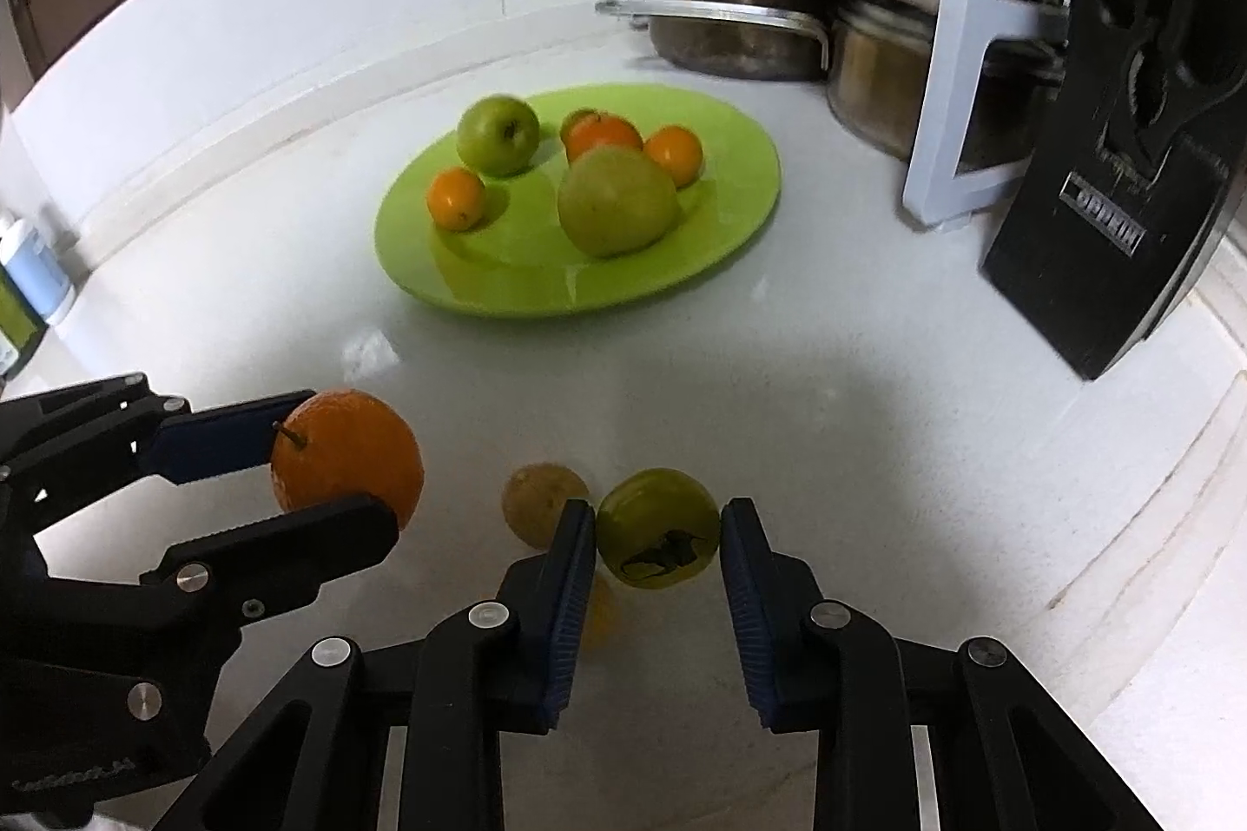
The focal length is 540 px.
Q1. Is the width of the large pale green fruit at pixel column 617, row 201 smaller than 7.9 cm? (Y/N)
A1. Y.

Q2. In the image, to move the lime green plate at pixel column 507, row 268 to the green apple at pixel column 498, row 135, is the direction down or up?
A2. Up.

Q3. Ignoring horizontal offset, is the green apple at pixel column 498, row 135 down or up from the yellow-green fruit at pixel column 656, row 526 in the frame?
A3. Up.

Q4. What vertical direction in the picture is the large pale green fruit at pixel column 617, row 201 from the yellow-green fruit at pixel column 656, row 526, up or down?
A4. Up.

